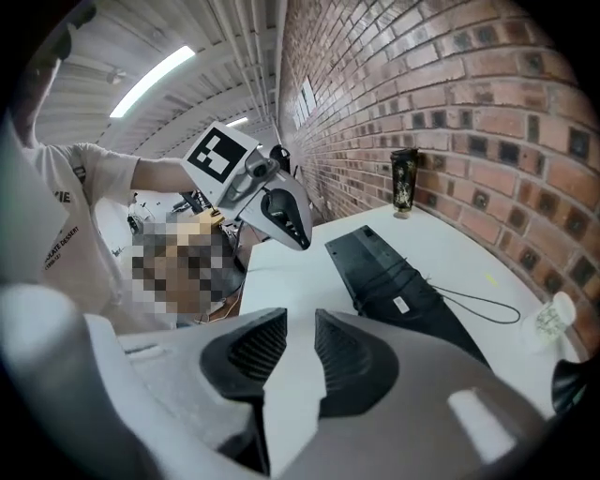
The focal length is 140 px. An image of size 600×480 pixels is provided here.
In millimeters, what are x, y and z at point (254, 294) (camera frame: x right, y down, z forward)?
(-107, 132, 308)

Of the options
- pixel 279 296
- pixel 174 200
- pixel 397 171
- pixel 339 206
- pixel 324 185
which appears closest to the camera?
pixel 279 296

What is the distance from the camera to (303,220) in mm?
193

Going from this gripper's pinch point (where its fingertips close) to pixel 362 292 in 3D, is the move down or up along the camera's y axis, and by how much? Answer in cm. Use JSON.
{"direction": "down", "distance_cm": 4.2}

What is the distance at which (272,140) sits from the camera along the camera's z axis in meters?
3.920

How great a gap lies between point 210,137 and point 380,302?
324mm

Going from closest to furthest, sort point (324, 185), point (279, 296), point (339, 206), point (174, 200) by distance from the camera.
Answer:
point (279, 296) → point (339, 206) → point (324, 185) → point (174, 200)

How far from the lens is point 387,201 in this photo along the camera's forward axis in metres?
0.592

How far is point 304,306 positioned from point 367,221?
1.104 ft

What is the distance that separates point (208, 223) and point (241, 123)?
4128 mm

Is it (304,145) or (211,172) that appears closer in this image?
(211,172)

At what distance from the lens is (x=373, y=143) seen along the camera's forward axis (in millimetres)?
533

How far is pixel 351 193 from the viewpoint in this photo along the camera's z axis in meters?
0.962

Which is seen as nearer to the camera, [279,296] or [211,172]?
[211,172]

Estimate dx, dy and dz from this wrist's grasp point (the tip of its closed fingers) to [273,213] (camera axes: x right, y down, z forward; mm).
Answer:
(-36, -92, 111)

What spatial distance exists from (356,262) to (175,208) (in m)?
4.236

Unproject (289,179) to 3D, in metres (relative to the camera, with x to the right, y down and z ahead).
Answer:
(-0.016, -0.083, 0.192)

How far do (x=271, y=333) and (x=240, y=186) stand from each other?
0.164m

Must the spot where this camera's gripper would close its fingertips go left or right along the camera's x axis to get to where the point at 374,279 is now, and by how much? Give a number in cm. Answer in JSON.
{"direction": "right", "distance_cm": 14.0}

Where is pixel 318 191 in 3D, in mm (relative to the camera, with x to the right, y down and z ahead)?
(261, -677, 1993)

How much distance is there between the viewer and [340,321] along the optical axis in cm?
8.5

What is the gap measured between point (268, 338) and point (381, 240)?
300 millimetres

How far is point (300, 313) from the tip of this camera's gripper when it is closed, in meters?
0.163

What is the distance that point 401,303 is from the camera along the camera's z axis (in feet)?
0.592

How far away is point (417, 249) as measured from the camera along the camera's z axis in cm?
28.2

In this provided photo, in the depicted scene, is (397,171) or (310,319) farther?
(397,171)

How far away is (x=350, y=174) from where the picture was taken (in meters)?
0.882
